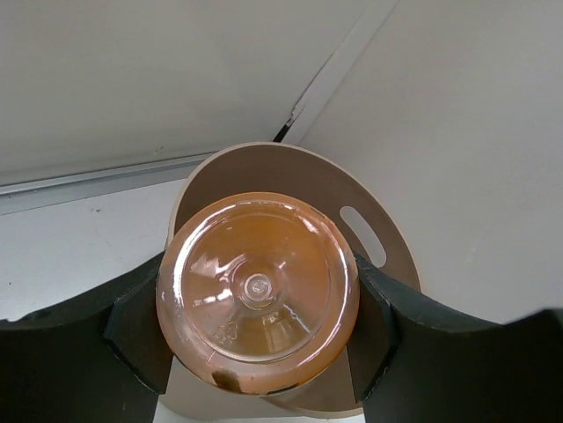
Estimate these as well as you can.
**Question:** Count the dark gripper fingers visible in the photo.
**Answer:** There are two dark gripper fingers.

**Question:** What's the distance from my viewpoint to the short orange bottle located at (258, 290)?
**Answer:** Approx. 111 mm

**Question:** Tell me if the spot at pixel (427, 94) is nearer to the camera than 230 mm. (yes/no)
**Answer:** No

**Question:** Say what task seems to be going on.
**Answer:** The gripper seems to be picking up an object or putting it into a container.

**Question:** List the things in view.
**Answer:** In view are a round, shiny orange-brown object seen end-on, two dark gripper fingers, a brownish container with an oval handle hole, and pale surfaces around them.

